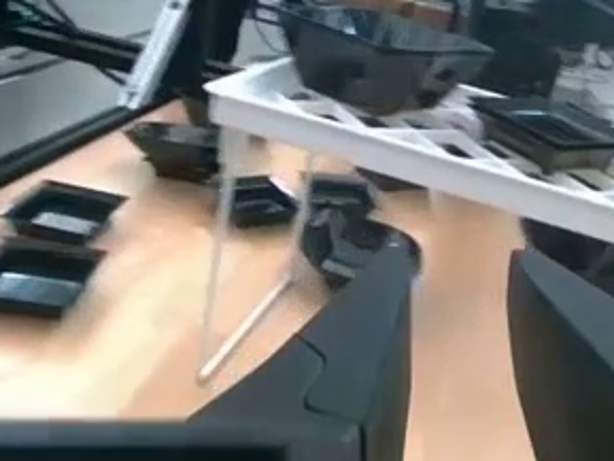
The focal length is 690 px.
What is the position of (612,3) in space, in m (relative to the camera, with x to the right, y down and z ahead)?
(0.230, -0.171, 0.485)

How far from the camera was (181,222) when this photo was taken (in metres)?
0.505

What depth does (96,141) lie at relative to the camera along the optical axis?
613mm

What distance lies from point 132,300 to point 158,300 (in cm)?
1.4

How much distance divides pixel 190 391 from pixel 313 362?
0.293 m

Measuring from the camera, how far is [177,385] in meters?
0.354

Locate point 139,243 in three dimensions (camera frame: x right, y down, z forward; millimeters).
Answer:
(-109, 7, 472)

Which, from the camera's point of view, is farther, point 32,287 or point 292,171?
point 292,171

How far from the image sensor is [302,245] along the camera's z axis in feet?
1.548

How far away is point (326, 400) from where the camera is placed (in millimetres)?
63

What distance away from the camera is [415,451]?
1.102ft

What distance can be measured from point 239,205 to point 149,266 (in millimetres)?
101

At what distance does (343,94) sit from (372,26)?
3.09 inches

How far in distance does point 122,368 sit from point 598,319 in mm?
313

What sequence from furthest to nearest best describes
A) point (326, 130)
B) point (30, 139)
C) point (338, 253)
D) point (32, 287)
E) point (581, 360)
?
point (30, 139) > point (338, 253) > point (32, 287) > point (326, 130) > point (581, 360)

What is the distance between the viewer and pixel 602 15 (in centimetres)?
48.2

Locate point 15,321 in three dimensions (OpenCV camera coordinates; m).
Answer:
(-0.148, 0.046, 0.378)

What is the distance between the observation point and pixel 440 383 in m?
0.386

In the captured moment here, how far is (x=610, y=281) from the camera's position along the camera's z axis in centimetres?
47.5

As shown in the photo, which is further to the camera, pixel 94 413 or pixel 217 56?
pixel 217 56

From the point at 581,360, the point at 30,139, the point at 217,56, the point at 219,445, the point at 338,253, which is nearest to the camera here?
the point at 219,445

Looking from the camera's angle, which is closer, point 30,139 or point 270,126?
point 270,126

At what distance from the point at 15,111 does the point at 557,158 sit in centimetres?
242.5
